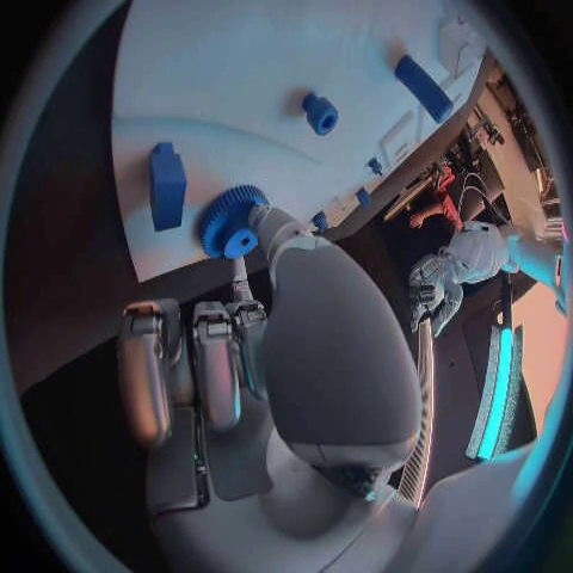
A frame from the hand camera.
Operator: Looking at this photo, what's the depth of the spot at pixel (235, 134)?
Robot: 6.6 cm
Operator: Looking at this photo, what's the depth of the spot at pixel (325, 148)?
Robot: 10.9 cm
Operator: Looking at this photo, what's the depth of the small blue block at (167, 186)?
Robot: 4.6 cm
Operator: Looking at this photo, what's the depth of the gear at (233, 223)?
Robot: 11.3 cm
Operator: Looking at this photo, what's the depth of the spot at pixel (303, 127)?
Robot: 7.9 cm
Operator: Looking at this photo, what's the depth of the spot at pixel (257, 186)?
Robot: 11.2 cm
